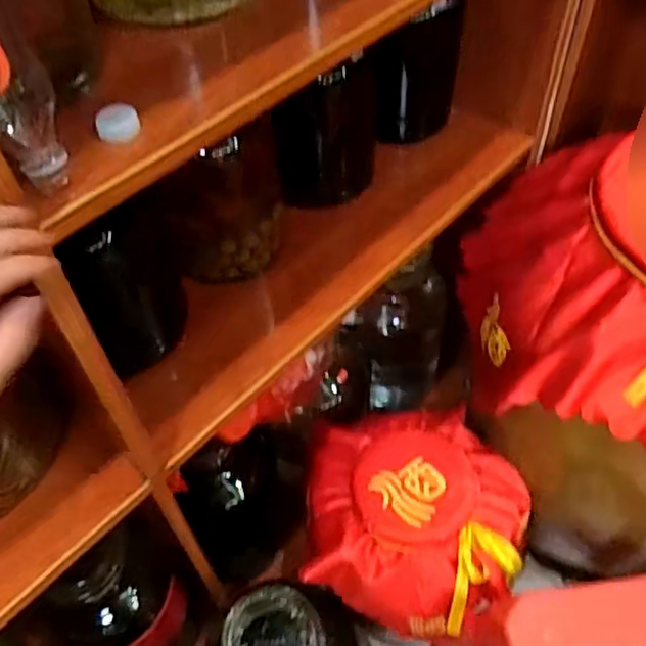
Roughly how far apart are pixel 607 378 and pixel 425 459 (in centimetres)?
31.3

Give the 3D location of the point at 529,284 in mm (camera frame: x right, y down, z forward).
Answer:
(283, -52, 888)

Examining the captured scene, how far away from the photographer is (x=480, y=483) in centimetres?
101.2

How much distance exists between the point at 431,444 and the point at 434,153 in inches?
17.73

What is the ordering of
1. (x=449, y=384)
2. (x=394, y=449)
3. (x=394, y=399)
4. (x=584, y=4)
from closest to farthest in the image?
(x=584, y=4) → (x=394, y=449) → (x=449, y=384) → (x=394, y=399)

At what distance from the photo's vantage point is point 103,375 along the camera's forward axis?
54.5cm

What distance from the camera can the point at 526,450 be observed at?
1.036 metres

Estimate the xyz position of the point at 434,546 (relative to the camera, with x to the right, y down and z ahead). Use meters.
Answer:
(0.165, 0.329, 0.956)

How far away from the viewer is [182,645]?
118.9 centimetres

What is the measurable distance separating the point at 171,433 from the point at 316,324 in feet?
0.735

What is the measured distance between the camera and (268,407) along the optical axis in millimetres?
940

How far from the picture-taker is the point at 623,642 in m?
0.845

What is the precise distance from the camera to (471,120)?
3.299 ft

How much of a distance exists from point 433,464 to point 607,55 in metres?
0.762

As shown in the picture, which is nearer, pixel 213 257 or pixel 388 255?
pixel 213 257

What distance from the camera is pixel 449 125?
101.3cm

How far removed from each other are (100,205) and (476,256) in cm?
65.5

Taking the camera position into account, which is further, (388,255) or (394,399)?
(394,399)

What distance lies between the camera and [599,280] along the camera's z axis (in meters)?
0.810

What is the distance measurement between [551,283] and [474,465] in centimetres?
33.4

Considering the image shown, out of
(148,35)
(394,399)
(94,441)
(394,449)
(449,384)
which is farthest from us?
(394,399)

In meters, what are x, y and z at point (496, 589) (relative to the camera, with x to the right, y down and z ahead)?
(0.250, 0.384, 0.936)

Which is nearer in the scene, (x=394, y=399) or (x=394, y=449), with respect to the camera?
(x=394, y=449)
